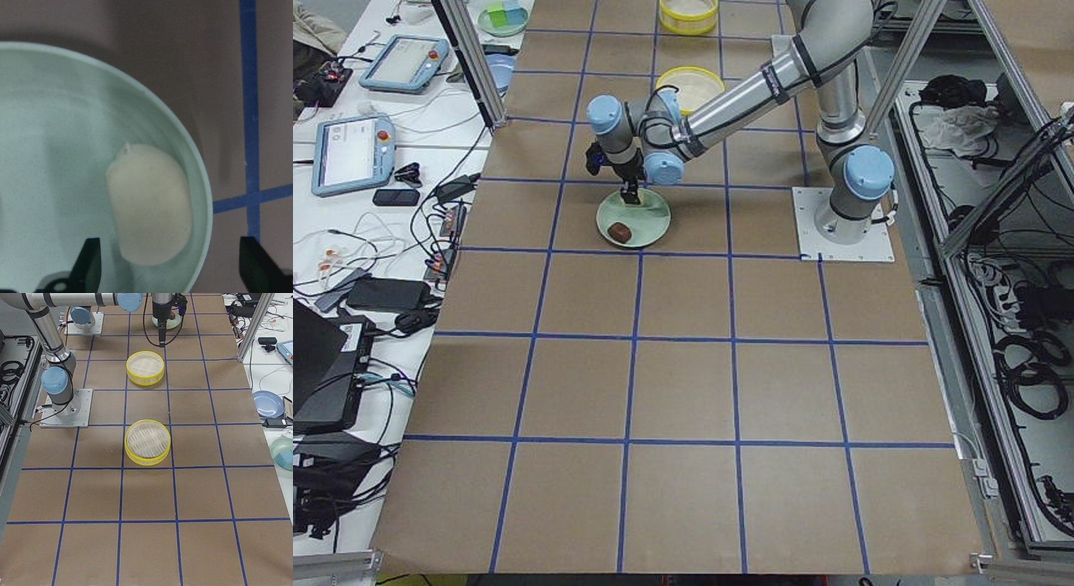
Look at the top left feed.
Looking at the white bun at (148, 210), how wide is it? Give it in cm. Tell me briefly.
The white bun at (148, 210) has a width of 4.4 centimeters.
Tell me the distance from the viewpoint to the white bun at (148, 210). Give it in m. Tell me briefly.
The depth of the white bun at (148, 210) is 0.146 meters.
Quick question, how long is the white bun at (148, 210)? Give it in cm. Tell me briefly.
The maximum extent of the white bun at (148, 210) is roughly 6.6 centimeters.
